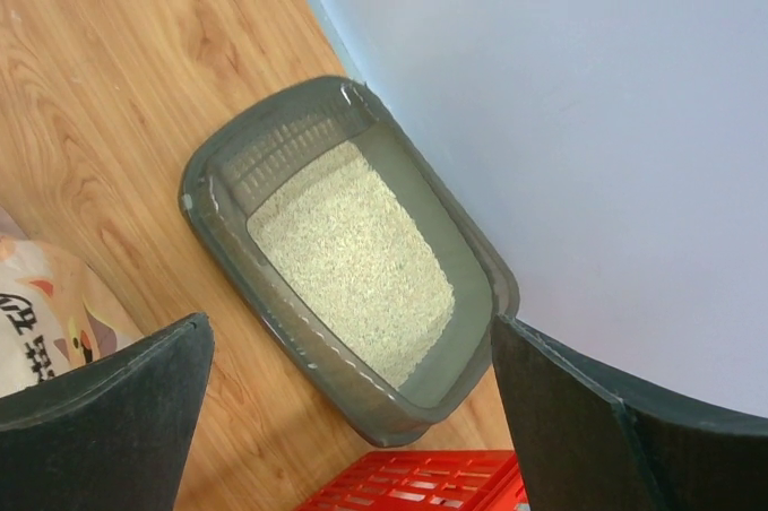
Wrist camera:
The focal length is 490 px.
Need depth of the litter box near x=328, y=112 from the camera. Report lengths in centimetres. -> 49.3
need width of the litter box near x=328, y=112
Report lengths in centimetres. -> 34.1
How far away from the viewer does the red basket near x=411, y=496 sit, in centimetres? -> 38.3
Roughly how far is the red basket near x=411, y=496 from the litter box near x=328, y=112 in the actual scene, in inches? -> 14.3
